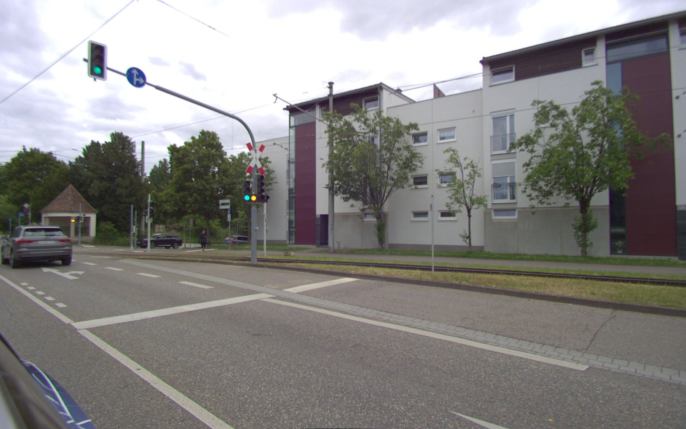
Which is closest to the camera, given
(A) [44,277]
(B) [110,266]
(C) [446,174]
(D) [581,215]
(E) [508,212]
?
(A) [44,277]

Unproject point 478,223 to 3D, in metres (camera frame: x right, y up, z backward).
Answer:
(8.33, -0.57, -21.11)

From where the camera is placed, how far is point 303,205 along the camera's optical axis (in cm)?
2777

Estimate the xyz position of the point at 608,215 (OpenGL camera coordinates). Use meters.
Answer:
(13.18, -0.12, -17.35)

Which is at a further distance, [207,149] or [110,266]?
[207,149]

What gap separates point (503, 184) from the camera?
20.0 meters

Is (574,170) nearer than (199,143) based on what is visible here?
Yes

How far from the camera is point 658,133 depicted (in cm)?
1651

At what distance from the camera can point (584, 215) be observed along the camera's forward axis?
1642 centimetres

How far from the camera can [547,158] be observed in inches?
687

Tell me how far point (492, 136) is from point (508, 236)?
5.61 m

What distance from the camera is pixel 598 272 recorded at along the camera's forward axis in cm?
1197

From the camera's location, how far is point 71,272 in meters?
12.4

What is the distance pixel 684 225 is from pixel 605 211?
288cm

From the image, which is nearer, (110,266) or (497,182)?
(110,266)

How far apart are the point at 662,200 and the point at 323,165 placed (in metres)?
19.3

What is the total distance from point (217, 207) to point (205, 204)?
4.84 feet

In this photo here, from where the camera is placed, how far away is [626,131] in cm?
1533

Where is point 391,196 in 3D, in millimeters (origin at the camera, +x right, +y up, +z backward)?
(3637, 1089, -24181)

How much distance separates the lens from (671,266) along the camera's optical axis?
13645mm

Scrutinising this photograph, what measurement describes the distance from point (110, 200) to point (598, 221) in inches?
1765

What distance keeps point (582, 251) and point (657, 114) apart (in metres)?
6.95

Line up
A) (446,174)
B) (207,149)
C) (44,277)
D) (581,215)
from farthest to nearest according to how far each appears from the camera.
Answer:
(207,149), (446,174), (581,215), (44,277)
